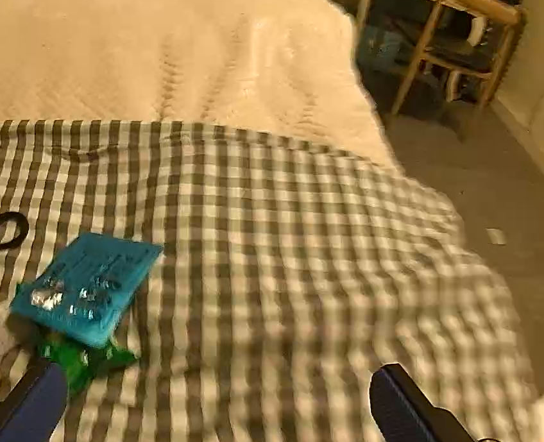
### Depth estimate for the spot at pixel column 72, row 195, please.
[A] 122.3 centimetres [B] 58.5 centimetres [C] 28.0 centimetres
[C]

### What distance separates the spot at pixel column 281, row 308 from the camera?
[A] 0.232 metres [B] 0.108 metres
[A]

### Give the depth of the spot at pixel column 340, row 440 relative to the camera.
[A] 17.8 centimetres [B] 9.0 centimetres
[A]

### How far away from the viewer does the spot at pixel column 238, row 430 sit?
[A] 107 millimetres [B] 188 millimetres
[B]

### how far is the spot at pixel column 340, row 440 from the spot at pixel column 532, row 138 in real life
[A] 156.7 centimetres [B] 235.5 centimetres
[B]

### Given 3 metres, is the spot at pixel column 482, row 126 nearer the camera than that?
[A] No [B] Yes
[B]

